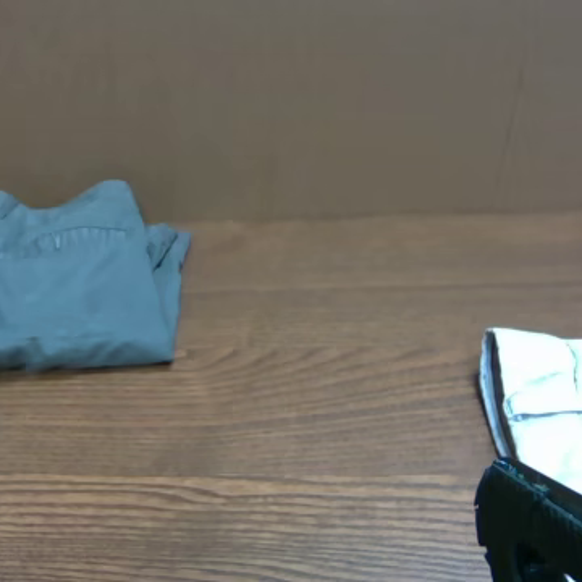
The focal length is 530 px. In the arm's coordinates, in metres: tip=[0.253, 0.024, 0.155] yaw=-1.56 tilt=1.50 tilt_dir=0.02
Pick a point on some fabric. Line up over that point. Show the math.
Fabric: pixel (36, 290)
Going straight down, the gripper lands: below the image
Offset right in the image ≈ -0.175 m
Offset up in the image ≈ 0.312 m
Image right, in the arm's axes = (cos(yaw), sin(yaw)) = (cos(-1.56), sin(-1.56)) = (0.011, -1.000)
Image up, in the arm's axes = (-sin(yaw), cos(yaw)) = (1.000, 0.011)
Move = offset right × image right + offset up × image up = -0.175 × (0.011, -1.000) + 0.312 × (1.000, 0.011) = (0.310, 0.178) m
Target = tip + move = (0.253, 0.024) + (0.310, 0.178) = (0.563, 0.202) m
Length of the move = √(0.310² + 0.178²) = 0.357 m
Lined up before moving (within 0.02 m)? 0.357 ≥ 0.02, so no
